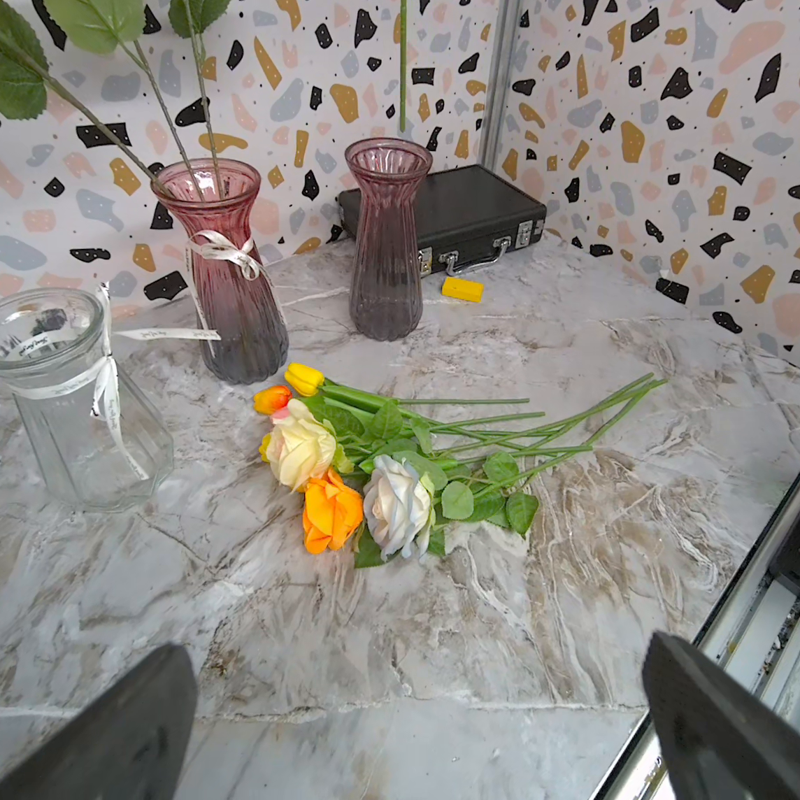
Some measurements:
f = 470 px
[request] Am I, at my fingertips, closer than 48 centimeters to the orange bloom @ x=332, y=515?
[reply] Yes
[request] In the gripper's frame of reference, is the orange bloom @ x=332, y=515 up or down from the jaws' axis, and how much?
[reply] 19.0 centimeters down
